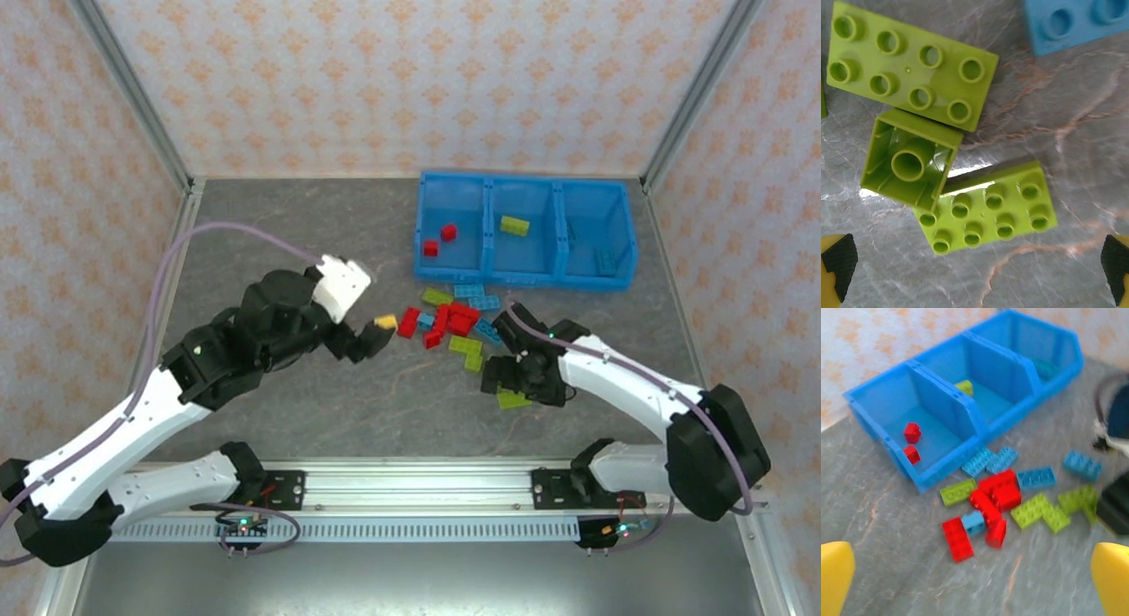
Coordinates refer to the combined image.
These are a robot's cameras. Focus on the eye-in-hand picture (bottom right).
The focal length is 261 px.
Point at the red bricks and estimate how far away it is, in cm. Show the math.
Location: (994, 497)
Opposite edges: (994, 503), (1019, 490)
Size in pixels = sqrt((1019 - 994)^2 + (503 - 490)^2) = 28 px
Actual size: about 4.8 cm
Distance = focal length * actual size / size in pixels = 261 * 4.8 / 28 = 44.7 cm
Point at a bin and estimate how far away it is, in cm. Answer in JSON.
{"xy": [945, 397], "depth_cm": 48.6}
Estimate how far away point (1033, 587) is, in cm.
36.5
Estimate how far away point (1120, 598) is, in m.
0.078
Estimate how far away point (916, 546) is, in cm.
41.8
